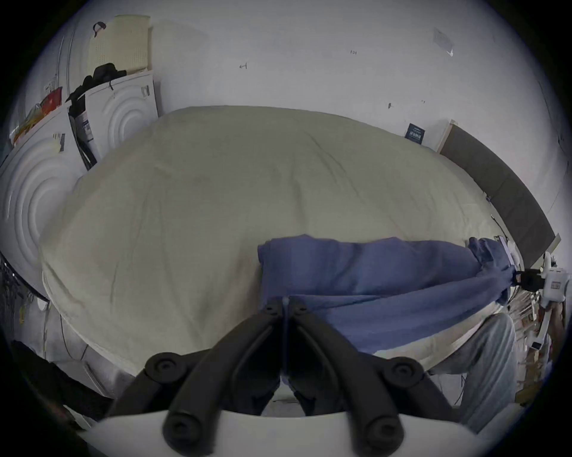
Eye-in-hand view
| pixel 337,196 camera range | 29 centimetres |
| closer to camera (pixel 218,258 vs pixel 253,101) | Pixel 218,258 |
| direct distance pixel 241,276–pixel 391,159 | 57 centimetres |
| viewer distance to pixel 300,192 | 28 centimetres |
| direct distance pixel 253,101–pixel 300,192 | 98 centimetres |
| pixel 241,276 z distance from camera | 19 centimetres |
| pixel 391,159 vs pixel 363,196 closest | Pixel 363,196 |
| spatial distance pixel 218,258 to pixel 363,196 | 27 centimetres |
